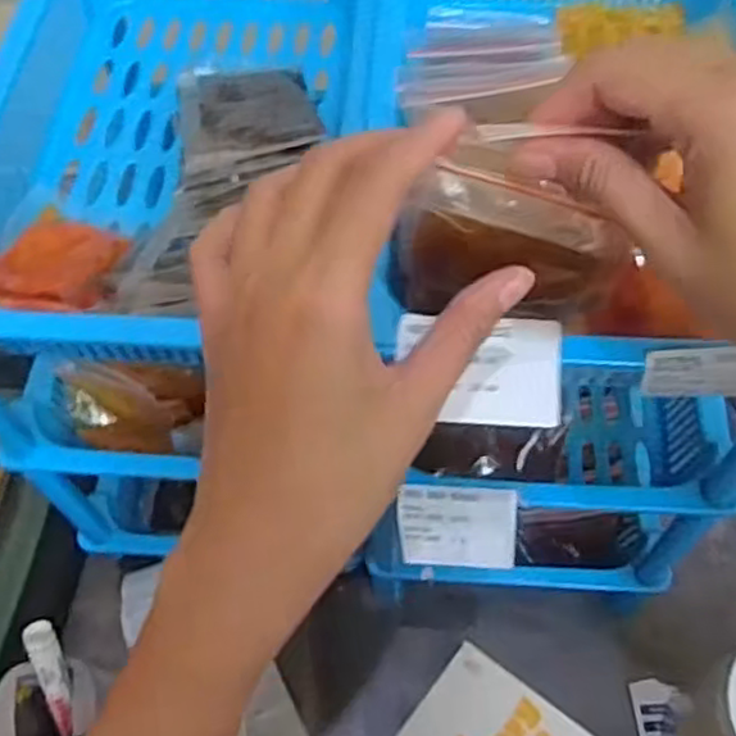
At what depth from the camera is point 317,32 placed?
501 mm

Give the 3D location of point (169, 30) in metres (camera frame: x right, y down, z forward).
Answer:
(-0.120, -0.205, 0.505)

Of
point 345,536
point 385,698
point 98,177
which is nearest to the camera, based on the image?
point 345,536

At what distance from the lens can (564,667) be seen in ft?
1.863

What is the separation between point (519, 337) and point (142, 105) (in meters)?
0.290

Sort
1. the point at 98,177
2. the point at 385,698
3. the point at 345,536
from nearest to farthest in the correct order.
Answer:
the point at 345,536, the point at 98,177, the point at 385,698

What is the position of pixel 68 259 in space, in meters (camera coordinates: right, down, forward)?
(-0.139, -0.050, 0.387)

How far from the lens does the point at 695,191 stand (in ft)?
0.735

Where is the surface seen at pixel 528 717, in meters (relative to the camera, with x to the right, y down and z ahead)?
(0.098, 0.211, 0.496)

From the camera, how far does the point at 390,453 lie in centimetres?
23.0

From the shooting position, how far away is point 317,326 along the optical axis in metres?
0.215

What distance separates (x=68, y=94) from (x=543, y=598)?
0.449m

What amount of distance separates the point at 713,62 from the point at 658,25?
281 mm

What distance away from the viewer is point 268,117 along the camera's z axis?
43.6 centimetres

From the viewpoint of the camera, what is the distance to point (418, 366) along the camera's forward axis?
241 mm

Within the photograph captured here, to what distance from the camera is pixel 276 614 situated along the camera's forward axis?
9.09 inches

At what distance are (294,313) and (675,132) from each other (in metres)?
0.114

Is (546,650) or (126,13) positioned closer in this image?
(126,13)

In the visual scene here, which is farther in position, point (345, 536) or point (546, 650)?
point (546, 650)

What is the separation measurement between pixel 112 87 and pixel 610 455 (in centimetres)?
36.4

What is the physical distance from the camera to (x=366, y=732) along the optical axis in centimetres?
55.2

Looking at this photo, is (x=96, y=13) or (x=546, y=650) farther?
(x=546, y=650)
